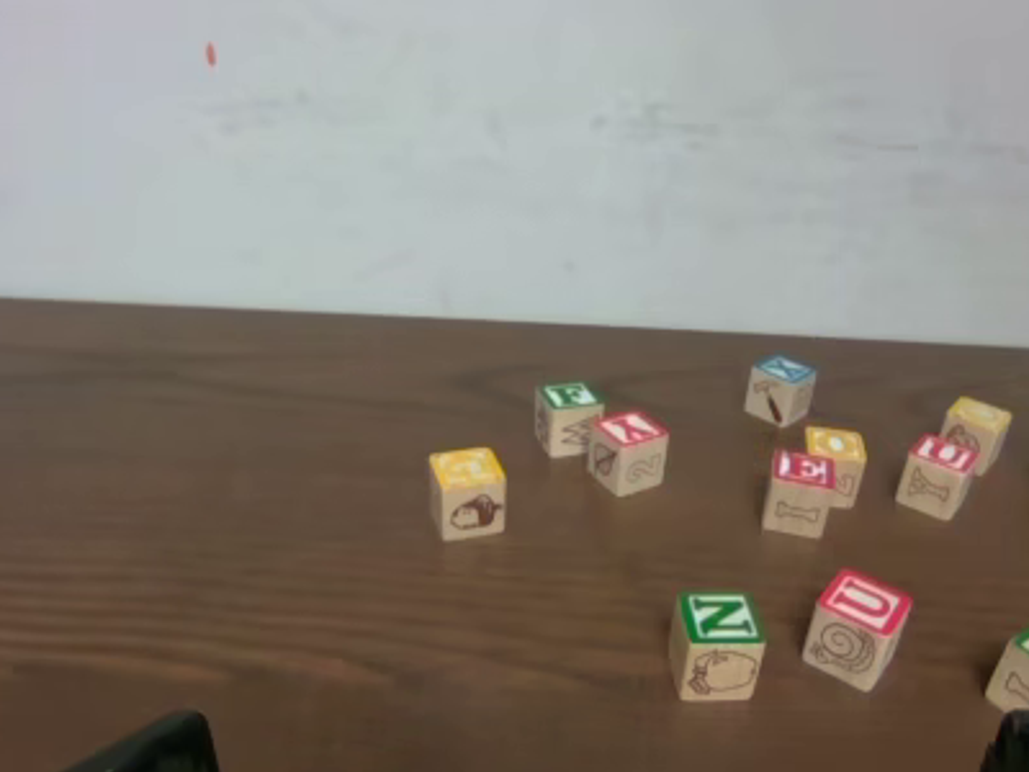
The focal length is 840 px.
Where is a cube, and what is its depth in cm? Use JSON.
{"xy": [860, 613], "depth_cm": 32.0}
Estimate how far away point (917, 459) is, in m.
0.428
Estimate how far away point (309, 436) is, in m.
0.459
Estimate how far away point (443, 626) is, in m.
0.342
